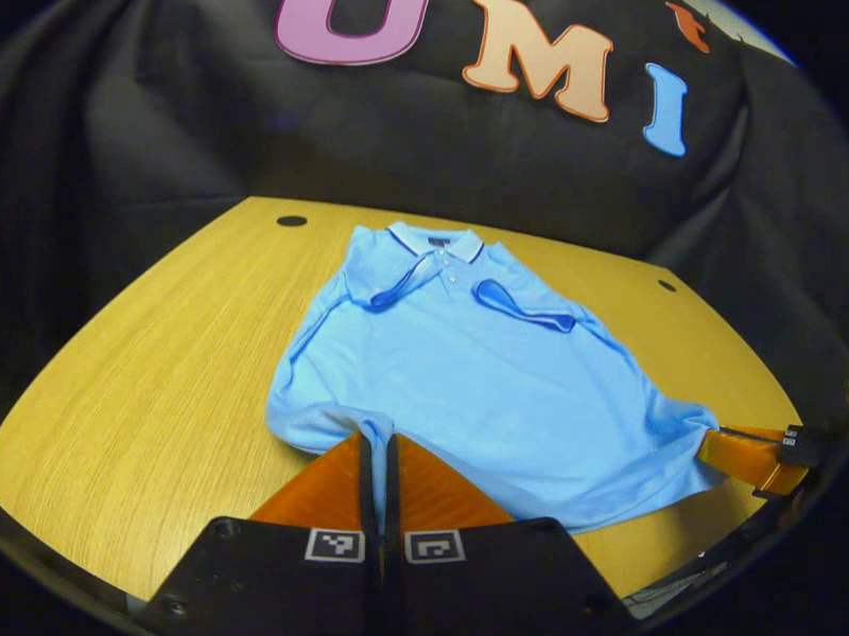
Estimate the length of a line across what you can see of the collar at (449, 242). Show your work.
Physical size ≈ 14.9 cm
Edge pixels: (393, 236), (483, 247)
Size in pixels = sqrt((483 - 393)^2 + (247 - 236)^2) = 91 px
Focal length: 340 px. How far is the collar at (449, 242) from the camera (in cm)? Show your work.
Distance from the camera = focal length * physical size / size in pixels = 340 * 14.9 / 91 = 55.7 cm
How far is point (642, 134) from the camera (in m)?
0.48
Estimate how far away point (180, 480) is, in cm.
16.0
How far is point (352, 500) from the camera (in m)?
0.09
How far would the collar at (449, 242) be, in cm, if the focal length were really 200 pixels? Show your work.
Distance from the camera = focal length * physical size / size in pixels = 200 * 14.9 / 91 = 32.7 cm
